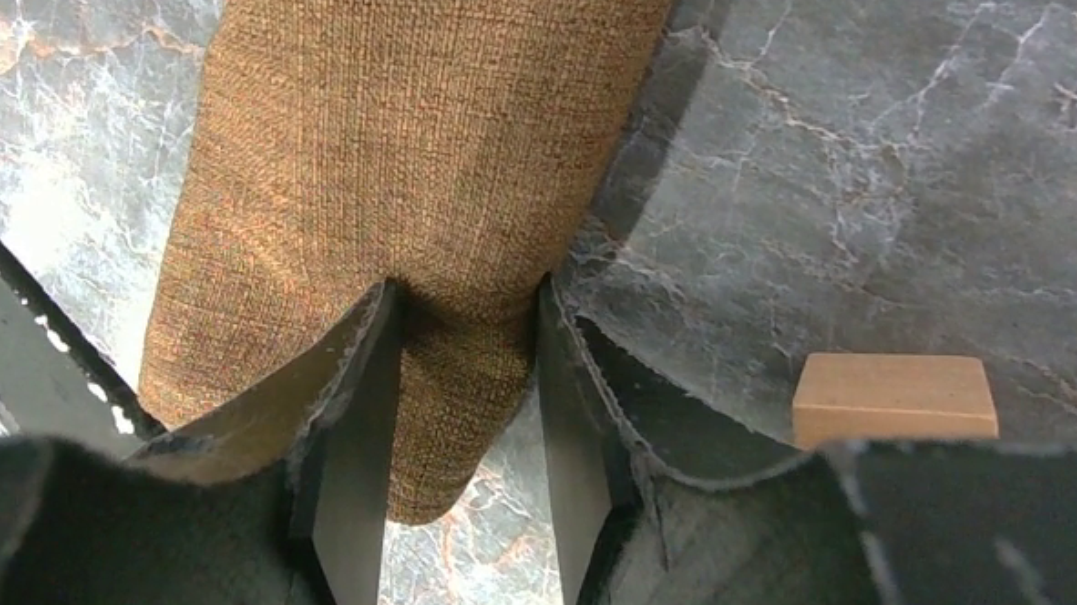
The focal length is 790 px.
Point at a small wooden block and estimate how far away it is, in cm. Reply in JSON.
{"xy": [870, 396], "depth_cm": 11.2}
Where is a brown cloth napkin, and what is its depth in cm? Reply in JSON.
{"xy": [434, 41], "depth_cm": 12.5}
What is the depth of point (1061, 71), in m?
0.11
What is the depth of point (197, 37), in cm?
18.9
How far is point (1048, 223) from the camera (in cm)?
11.4
